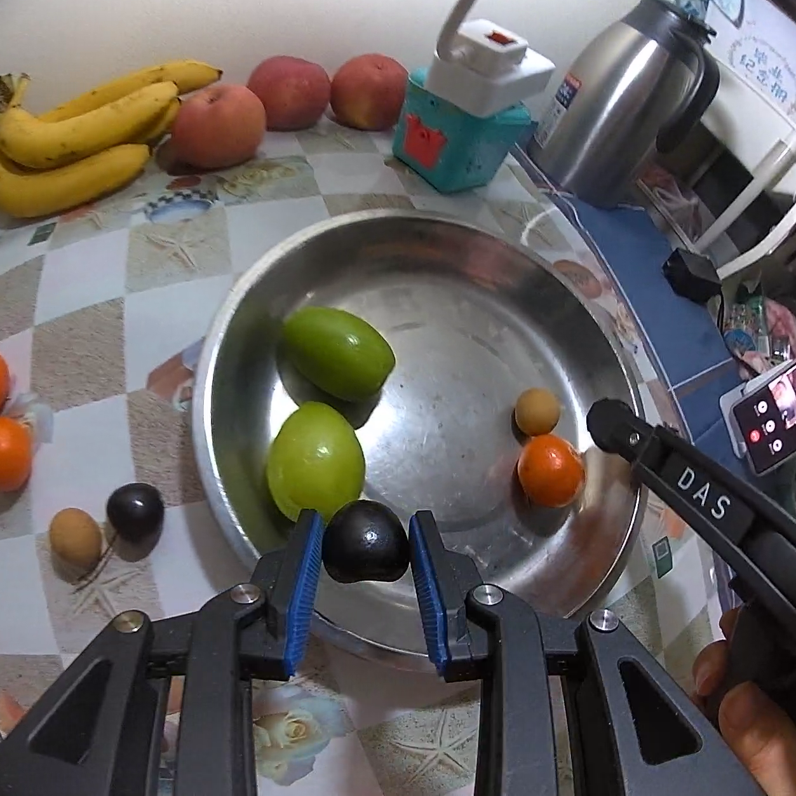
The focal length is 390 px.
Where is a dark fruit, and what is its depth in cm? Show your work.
Position in the image: (366, 545)
Endpoints: (364, 500), (366, 580)
Apparent size = sqrt((366 - 364)^2 + (580 - 500)^2) = 80 px
Physical size ≈ 2.5 cm
Depth = focal length * physical size / apparent size = 390 * 2.5 / 80 = 12.2 cm
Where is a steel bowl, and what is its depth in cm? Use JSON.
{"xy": [479, 321], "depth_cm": 22.4}
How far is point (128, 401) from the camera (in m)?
0.17
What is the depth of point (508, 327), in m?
0.23
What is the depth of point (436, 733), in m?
0.14
